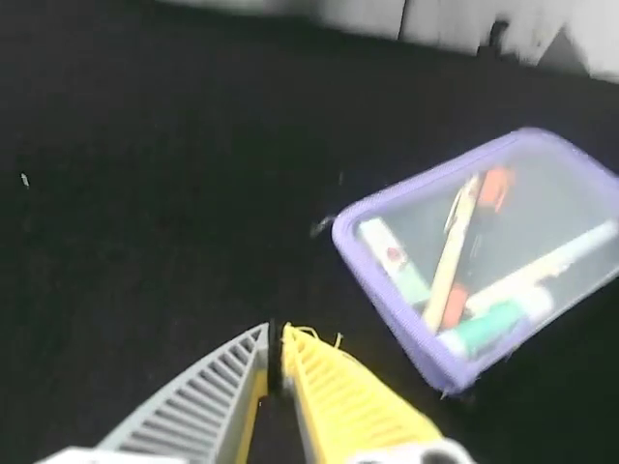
Please tell me the depth of the surface at column 592, row 149 as seen from the camera.
[a] 17 cm
[b] 37 cm
b
Depth to the surface at column 358, row 197, please.
[a] 20 cm
[b] 30 cm
b
the surface at column 476, row 176 or the surface at column 71, row 291 nearer to camera
[a] the surface at column 71, row 291
[b] the surface at column 476, row 176
a
Which is nearest the camera out of the surface at column 484, row 281 and the surface at column 593, row 119?
[a] the surface at column 484, row 281
[b] the surface at column 593, row 119
a
